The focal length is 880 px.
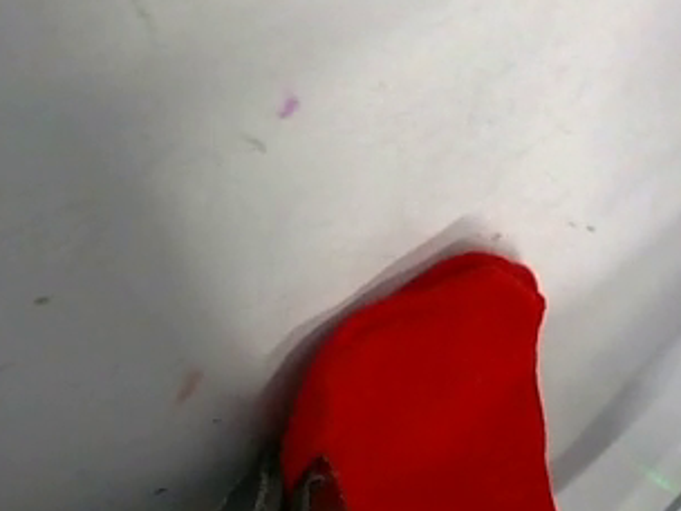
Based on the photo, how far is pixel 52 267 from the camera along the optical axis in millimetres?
102

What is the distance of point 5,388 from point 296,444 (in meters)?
0.052

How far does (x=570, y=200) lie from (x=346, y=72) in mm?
82

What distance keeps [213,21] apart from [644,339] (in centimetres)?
19.7

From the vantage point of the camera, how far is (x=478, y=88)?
14.8 centimetres

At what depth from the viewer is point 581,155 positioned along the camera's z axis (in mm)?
184

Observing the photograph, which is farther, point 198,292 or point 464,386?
point 464,386

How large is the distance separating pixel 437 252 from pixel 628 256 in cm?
8.6

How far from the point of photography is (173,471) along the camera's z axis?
0.131 m

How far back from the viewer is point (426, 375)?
0.163 metres

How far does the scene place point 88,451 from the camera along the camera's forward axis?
0.383ft

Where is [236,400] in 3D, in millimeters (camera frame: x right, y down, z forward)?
(-16, 23, 135)

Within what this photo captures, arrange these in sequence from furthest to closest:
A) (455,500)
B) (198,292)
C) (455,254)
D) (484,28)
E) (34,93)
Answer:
(455,500), (455,254), (484,28), (198,292), (34,93)

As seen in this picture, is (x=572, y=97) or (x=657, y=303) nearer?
(x=572, y=97)

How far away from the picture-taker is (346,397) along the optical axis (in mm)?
148

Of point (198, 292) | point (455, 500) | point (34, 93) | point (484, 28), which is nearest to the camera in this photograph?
point (34, 93)

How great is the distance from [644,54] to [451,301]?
69 mm

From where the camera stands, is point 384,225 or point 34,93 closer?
point 34,93

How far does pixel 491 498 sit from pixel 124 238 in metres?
0.121

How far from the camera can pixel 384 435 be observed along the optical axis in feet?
0.527

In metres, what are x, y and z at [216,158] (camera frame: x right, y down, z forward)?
(-0.016, -0.012, 0.113)

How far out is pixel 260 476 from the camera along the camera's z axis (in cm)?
12.4

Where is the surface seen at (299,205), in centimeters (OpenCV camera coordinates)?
(-0.6, -0.7, 12.8)
